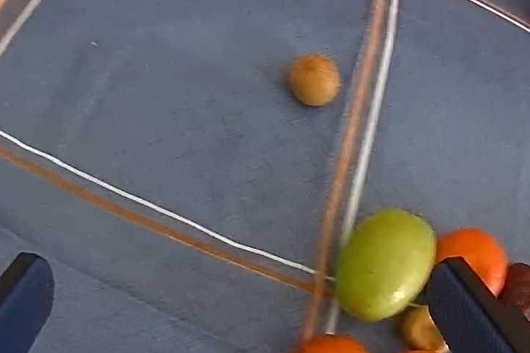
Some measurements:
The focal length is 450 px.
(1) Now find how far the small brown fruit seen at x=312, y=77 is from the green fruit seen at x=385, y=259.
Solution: 9.4 centimeters
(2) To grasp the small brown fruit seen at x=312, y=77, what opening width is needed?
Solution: 2.6 centimeters
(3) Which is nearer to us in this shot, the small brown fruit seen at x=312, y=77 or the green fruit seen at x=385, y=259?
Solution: The green fruit
